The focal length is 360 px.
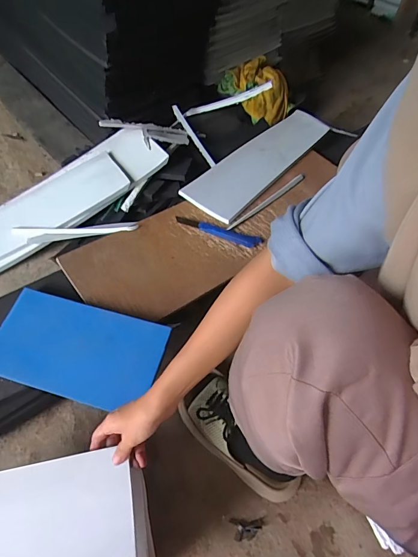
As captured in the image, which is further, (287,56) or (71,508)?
(287,56)

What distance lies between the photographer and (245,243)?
2.449 ft

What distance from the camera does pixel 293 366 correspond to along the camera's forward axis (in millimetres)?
240

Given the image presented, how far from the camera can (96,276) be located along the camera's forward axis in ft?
2.235

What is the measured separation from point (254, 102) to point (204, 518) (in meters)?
1.020

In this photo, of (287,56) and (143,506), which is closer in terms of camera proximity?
(143,506)

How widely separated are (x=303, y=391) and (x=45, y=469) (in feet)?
1.244

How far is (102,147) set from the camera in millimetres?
852

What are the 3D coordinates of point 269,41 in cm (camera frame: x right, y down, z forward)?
(19.3, -75.2, 113.4)

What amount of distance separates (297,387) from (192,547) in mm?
433

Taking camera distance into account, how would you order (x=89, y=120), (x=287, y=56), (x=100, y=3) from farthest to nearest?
1. (x=287, y=56)
2. (x=89, y=120)
3. (x=100, y=3)

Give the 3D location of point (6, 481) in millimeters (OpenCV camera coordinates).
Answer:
(-250, 251, 442)

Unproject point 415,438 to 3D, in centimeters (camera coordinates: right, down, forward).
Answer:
(14.8, 11.5, 25.6)

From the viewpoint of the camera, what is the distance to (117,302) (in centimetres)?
65.6

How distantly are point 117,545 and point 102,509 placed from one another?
0.137 ft

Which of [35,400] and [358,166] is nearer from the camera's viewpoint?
[358,166]

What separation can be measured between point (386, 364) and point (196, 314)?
513 mm

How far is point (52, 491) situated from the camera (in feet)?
1.448

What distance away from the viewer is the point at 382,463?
0.265 metres

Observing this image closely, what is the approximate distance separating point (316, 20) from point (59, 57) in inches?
35.22

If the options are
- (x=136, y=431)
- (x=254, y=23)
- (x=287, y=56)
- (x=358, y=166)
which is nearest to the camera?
(x=358, y=166)

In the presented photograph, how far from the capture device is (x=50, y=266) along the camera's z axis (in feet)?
2.552

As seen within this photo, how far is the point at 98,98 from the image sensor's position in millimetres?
822
